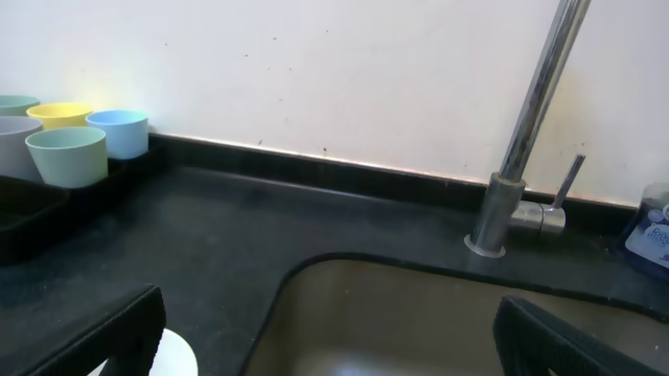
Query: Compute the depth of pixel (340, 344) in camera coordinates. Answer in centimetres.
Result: 29.1 cm
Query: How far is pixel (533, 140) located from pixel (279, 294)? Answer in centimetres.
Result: 30.2 cm
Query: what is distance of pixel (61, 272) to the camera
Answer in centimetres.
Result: 31.5 cm
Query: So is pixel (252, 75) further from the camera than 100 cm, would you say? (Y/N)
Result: N
